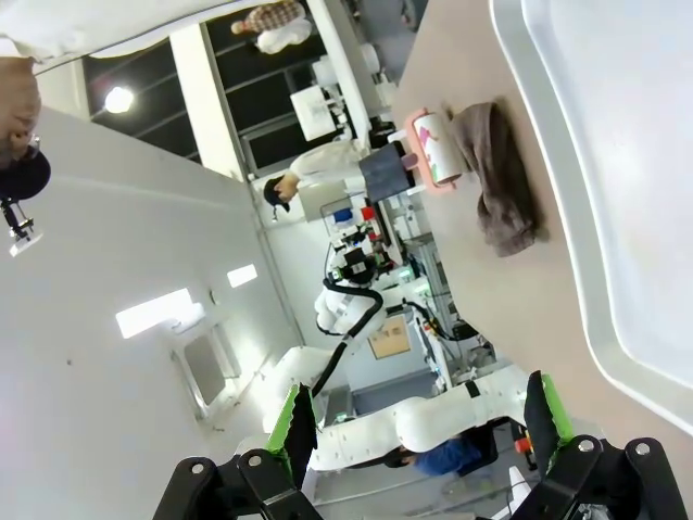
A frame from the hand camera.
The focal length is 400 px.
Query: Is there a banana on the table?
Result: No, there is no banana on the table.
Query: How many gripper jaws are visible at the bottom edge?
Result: Two jaws.
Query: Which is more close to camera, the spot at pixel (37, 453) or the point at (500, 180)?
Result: point at (500, 180)
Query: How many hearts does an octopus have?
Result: An octopus has three hearts.
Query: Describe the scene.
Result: The view is turned sideways and shows an indoor workspace with a tan table, a pale tray, a dark crumpled cloth and a white and pink object. White robot arms and several people are in the background. Black gripper jaws with green edges reach in from the bottom of the photo.
